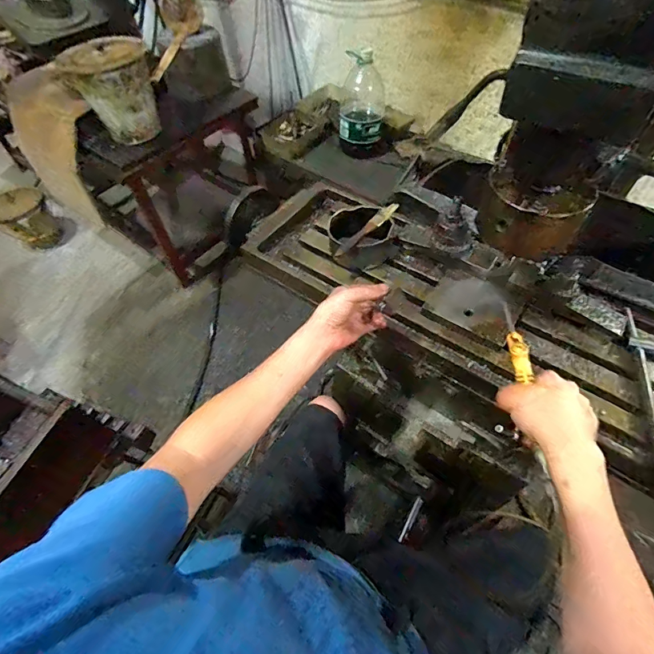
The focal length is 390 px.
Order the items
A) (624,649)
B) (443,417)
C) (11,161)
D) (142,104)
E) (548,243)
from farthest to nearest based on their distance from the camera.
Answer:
(11,161), (142,104), (443,417), (548,243), (624,649)

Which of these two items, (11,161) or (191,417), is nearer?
(191,417)

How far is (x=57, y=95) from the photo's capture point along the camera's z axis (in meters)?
1.48

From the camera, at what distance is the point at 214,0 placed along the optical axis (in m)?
1.70

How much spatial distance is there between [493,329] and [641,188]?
124.7 cm

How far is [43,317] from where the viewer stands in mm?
1711

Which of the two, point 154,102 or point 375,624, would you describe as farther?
point 154,102

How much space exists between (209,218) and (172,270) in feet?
1.22

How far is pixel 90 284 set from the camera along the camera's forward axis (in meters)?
1.80

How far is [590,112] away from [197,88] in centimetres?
142.6

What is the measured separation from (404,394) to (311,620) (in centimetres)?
43.9

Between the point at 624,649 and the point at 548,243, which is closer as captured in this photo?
the point at 624,649

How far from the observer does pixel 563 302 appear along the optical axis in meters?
0.58

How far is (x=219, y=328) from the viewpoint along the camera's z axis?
5.505 ft

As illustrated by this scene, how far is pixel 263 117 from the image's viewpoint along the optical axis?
2159 millimetres

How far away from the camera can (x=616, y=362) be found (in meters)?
0.55

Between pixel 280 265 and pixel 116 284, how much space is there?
55.36 inches

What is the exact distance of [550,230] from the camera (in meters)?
0.47

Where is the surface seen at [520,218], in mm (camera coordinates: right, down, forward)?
(234, -132, 467)

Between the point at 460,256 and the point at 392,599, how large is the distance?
50.1 cm

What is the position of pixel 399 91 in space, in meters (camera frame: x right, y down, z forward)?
(0.326, -1.059, 1.708)

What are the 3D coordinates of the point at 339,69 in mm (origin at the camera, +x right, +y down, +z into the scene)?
(64, -1339, 1970)

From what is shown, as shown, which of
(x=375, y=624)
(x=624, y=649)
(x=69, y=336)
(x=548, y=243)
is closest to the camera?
(x=624, y=649)
